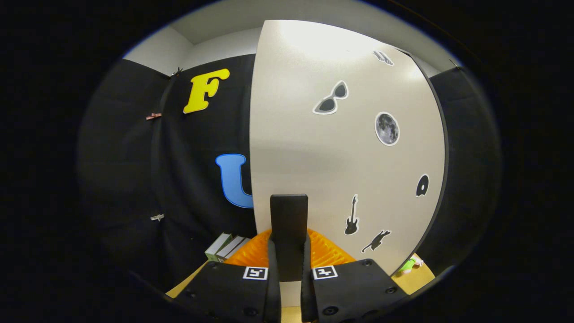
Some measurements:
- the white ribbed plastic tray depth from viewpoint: Not in view.
- estimated 3D distance, the spot at pixel x=167, y=163 to the spot at pixel x=352, y=176: 36 inches.
- pixel of the moon disc: x=387, y=128
- depth to the spot at pixel x=307, y=139: 6 inches.
- Euclidean the spot at pixel x=302, y=107–the guitar at x=352, y=216: 7 inches.
